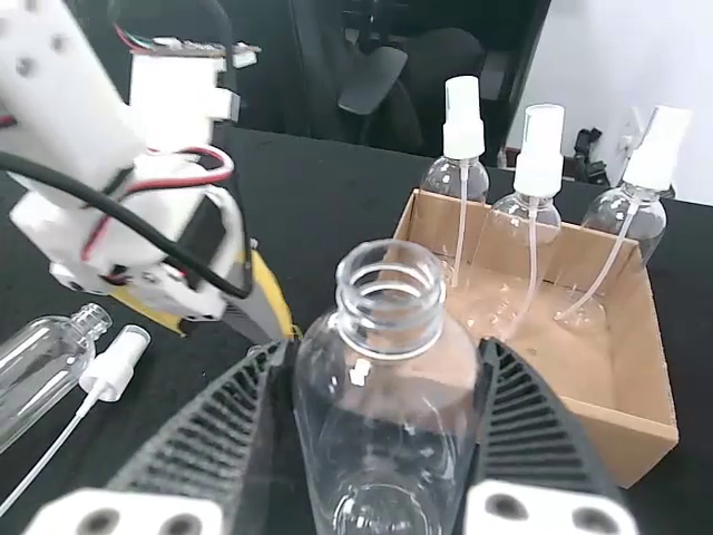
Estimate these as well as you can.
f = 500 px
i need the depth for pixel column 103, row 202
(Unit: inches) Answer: 5.8in
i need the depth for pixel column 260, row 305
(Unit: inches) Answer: 8.4in
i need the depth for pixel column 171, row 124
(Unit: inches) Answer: 8.0in
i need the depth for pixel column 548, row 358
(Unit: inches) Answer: 12.3in
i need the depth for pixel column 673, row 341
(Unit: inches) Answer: 13.0in
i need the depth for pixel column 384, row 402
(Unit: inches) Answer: 4.1in
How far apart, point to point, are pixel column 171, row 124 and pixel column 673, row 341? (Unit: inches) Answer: 12.9in
